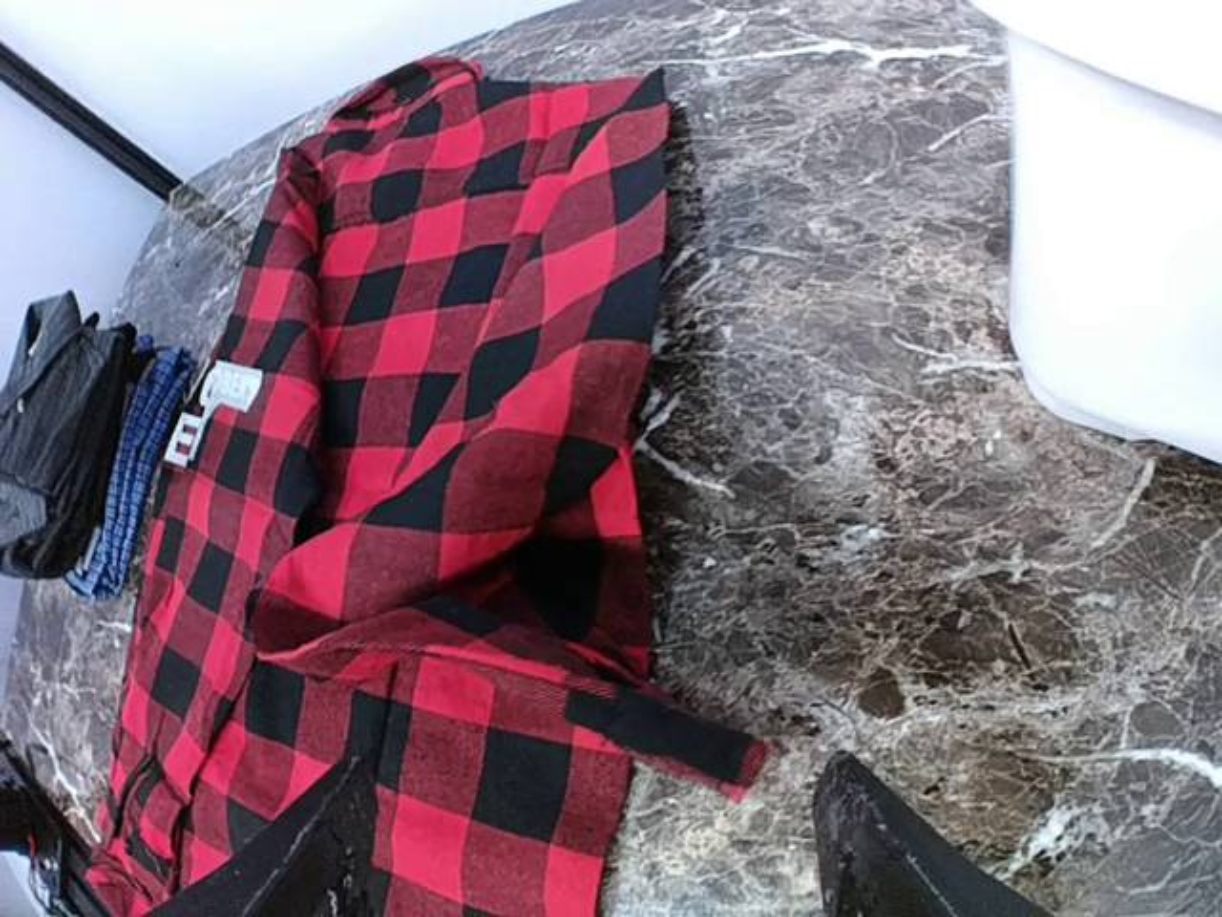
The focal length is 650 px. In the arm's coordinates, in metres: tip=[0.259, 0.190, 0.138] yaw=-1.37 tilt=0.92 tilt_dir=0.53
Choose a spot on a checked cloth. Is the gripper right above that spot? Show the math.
Checked cloth: at (396, 572)
Where the gripper would land: (695, 767)
Gap right in the picture ≈ -0.108 m
Gap up in the picture ≈ 0.063 m
Picture right, in the arm's axes = (cos(yaw), sin(yaw)) = (cos(-1.37), sin(-1.37)) = (0.199, -0.980)
Picture up, in the arm's axes = (-sin(yaw), cos(yaw)) = (0.980, 0.199)
Move = gap right × picture right + gap up × picture up = -0.108 × (0.199, -0.980) + 0.063 × (0.980, 0.199) = (0.040, 0.118) m
New position = tip + move = (0.259, 0.190) + (0.040, 0.118) = (0.299, 0.308) m
Length of the move = √(0.040² + 0.118²) = 0.125 m
Lined up (within 0.02 m)? 0.125 ≥ 0.02, so no
